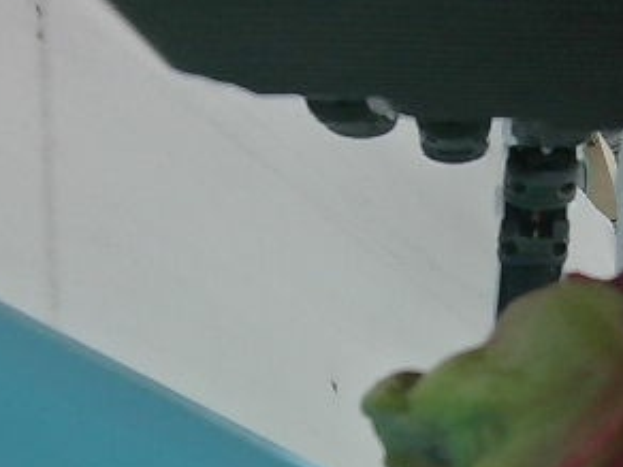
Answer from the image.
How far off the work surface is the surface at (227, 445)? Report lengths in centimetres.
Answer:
9.9 cm
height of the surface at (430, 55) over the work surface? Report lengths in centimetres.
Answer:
24.0 cm
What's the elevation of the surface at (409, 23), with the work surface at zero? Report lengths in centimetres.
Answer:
24.1 cm
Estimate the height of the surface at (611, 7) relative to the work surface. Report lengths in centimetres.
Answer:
25.7 cm
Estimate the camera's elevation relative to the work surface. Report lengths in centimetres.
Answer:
26.5 cm
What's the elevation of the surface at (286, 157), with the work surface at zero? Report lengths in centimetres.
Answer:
0.0 cm
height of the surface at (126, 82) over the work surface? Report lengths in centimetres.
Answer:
0.0 cm
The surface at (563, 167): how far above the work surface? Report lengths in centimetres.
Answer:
22.7 cm
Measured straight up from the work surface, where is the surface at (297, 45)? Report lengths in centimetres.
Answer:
23.0 cm
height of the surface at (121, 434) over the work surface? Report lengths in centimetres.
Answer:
8.4 cm
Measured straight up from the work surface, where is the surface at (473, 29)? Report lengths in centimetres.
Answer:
24.5 cm
